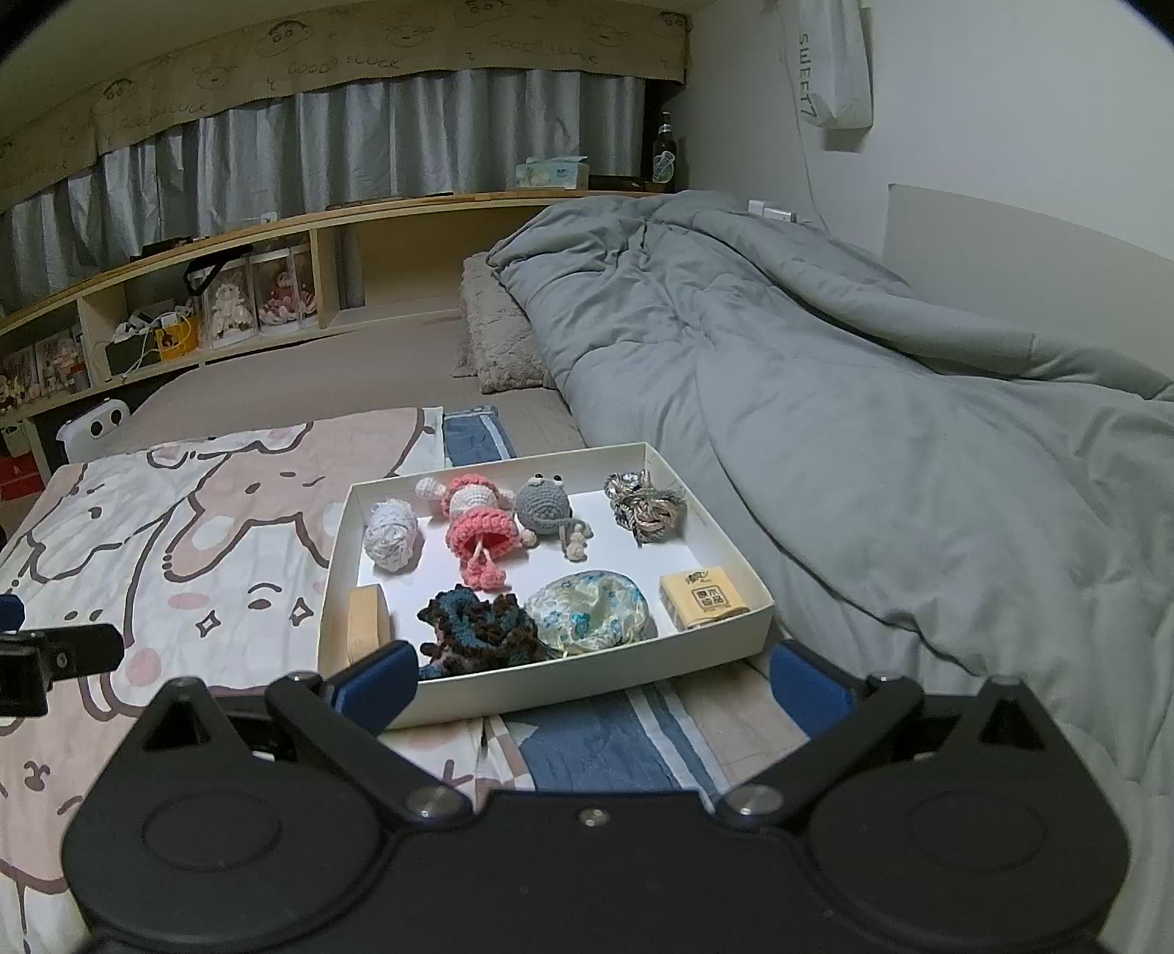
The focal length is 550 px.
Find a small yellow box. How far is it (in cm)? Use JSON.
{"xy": [703, 599], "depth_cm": 40.2}
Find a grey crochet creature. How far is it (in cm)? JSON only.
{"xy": [544, 503], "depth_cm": 49.3}
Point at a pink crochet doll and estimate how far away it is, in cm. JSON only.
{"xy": [481, 525], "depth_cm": 45.5}
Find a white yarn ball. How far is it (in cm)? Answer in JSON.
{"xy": [393, 544], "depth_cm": 45.4}
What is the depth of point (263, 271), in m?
1.086
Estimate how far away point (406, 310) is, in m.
1.267
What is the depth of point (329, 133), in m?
1.099
